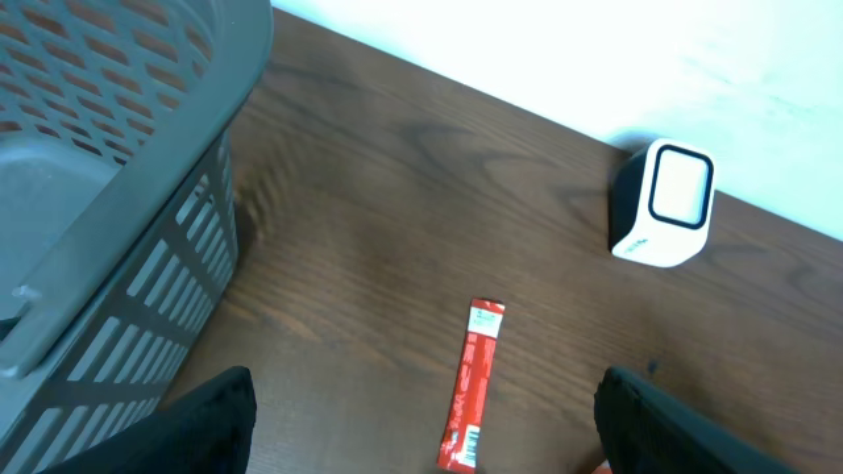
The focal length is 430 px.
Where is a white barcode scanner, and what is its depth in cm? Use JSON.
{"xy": [663, 186], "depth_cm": 45.4}
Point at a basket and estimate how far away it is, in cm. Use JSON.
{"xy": [129, 73], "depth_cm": 24.7}
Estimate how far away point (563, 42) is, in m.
0.455
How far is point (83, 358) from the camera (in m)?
0.204
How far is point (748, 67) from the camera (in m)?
0.422
